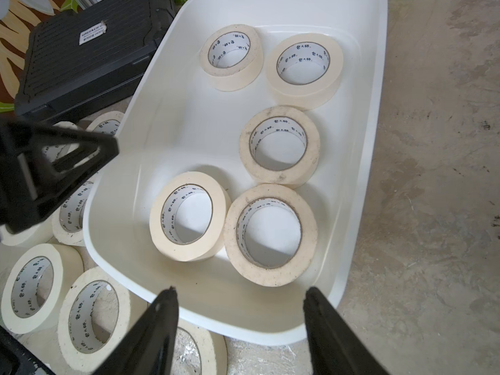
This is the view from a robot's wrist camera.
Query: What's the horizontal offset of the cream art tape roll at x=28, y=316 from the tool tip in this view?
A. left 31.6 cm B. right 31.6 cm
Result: A. left 31.6 cm
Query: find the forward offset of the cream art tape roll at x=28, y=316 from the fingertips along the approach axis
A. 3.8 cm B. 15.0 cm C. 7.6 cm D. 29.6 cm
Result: B. 15.0 cm
